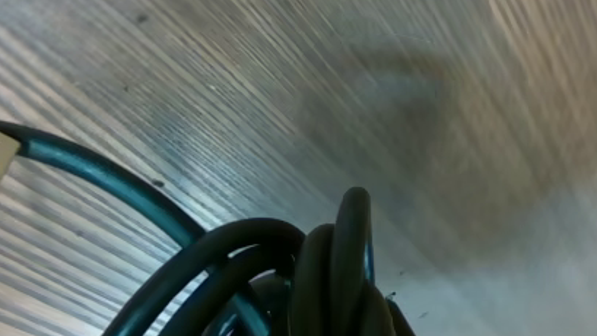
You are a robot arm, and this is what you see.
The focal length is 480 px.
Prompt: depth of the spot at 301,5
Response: 15 centimetres

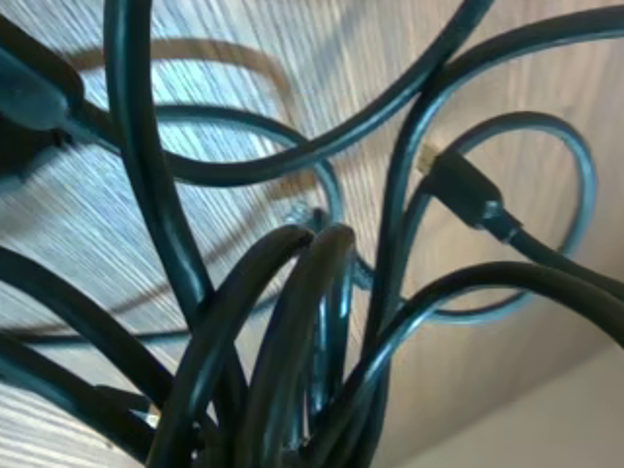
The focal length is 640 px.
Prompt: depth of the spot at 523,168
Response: 33 centimetres

